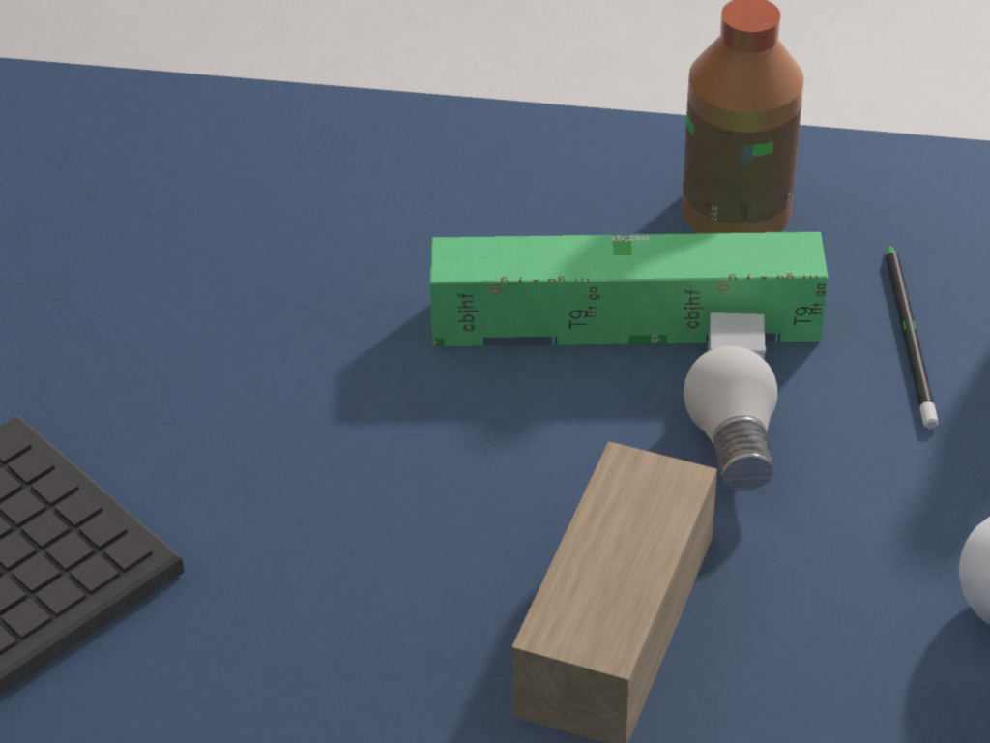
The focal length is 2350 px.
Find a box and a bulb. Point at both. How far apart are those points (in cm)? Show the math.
Box: at (623, 287), depth ≈ 117.1 cm
Bulb: at (735, 412), depth ≈ 111.2 cm
Difference across the image ≈ 7.9 cm
Depth difference = 117.1 - 111.2 = 5.9 cm
Distance = sqrt(difference across the image^2 + depth difference^2) = sqrt(7.9^2 + 5.9^2) = 9.9 cm
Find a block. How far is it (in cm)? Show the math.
Pixel: (614, 594)
Edge pixels: (556, 728), (667, 457)
Size in pixels = sqrt((667 - 556)^2 + (728 - 457)^2) = 293 px
True size ≈ 13.7 cm
Distance = focal length * true size / size in pixels = 2350 * 13.7 / 293 = 109.9 cm
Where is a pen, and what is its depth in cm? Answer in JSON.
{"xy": [911, 340], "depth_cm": 118.8}
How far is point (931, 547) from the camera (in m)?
1.097
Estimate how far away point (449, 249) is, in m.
1.186
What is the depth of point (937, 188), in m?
1.284
